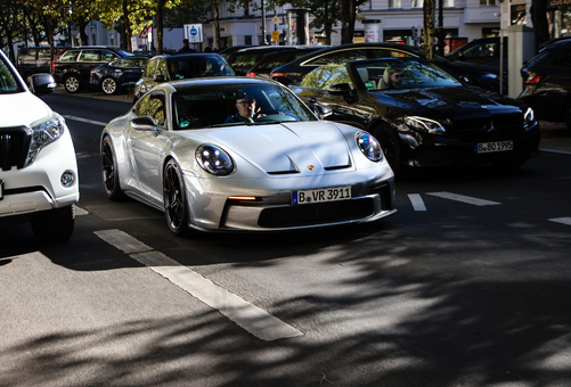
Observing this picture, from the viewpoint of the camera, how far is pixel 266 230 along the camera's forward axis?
644 centimetres

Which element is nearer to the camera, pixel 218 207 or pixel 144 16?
pixel 218 207

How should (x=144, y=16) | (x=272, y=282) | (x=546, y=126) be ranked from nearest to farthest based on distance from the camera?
1. (x=272, y=282)
2. (x=546, y=126)
3. (x=144, y=16)

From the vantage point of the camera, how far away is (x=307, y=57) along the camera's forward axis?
622 inches

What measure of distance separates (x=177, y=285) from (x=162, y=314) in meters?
0.64

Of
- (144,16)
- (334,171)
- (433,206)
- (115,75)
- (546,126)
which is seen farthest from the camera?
(144,16)

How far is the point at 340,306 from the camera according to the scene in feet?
16.3

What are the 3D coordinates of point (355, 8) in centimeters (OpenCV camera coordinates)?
(276, -734, 3328)

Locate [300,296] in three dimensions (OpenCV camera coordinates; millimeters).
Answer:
(92, 641, 5240)

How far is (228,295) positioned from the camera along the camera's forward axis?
533 centimetres

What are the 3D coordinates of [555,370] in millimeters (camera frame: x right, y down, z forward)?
(1238, 812, 3841)

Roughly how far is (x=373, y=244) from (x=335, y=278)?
1.04m

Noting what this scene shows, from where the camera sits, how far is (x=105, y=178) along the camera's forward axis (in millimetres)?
9495

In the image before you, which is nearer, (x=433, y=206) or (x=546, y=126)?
(x=433, y=206)

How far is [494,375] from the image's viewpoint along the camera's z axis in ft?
12.5

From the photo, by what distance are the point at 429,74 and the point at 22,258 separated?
620 cm

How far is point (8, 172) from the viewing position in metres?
6.25

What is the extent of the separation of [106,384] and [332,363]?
1.06 meters

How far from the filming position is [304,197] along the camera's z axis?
21.0ft

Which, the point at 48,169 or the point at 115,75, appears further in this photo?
the point at 115,75

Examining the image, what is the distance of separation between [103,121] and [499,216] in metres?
14.9

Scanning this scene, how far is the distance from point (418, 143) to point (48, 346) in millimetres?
5874

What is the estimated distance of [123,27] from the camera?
1898 inches
